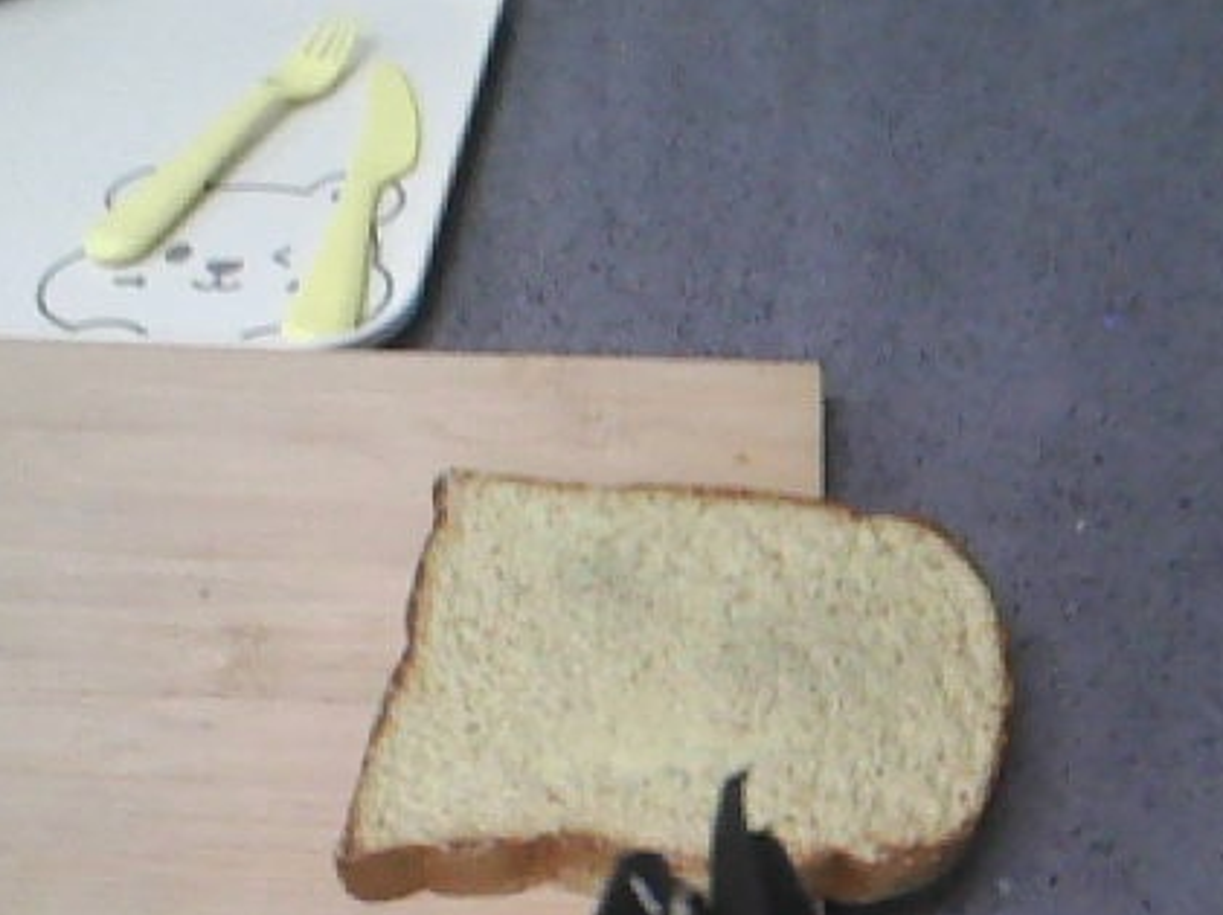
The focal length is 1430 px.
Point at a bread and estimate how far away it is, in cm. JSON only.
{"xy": [617, 643], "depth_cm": 33.6}
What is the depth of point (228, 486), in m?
0.394
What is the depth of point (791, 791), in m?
0.306
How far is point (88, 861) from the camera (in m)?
0.319
